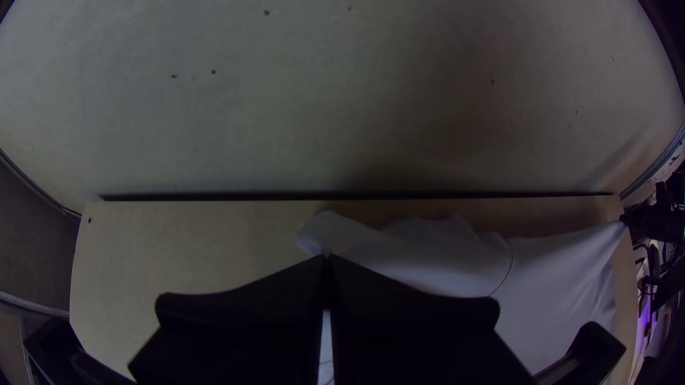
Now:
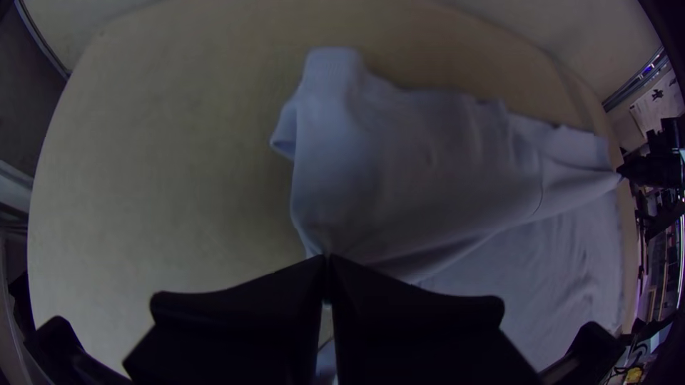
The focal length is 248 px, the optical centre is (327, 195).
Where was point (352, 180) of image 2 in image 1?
out of view
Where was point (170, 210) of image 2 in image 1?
out of view
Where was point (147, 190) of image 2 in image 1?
out of view
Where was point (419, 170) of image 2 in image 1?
out of view
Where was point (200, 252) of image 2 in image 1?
out of view
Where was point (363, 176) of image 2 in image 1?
out of view
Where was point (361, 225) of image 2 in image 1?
out of view
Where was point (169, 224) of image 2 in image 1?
out of view
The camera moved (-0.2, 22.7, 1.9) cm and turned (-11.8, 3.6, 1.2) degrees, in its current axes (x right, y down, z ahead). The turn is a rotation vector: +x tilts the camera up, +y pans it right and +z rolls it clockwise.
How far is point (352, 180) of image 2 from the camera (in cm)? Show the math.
Match in image 1: out of view, so can't triangulate
Depth ≈ 14.2 cm
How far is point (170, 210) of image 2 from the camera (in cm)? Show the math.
Match in image 1: out of view, so can't triangulate
Depth ≈ 13.6 cm
